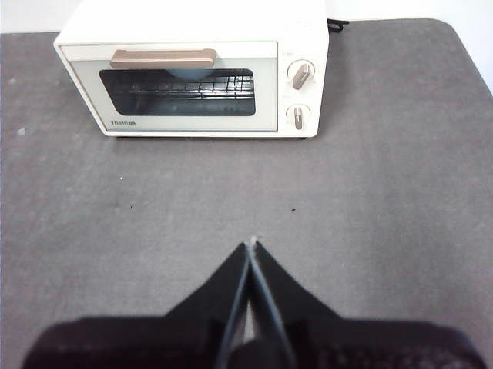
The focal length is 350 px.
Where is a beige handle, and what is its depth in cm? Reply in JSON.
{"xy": [148, 59], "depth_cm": 43.9}
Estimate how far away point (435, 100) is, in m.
0.649
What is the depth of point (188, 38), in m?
0.441
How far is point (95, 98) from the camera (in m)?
0.527
